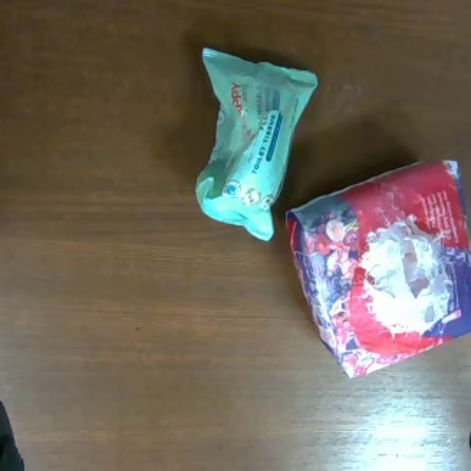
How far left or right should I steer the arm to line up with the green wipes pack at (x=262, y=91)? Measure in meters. Should be 0.01 m right.
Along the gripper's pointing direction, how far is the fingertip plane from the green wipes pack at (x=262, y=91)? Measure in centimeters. 26 cm in the pointing direction.
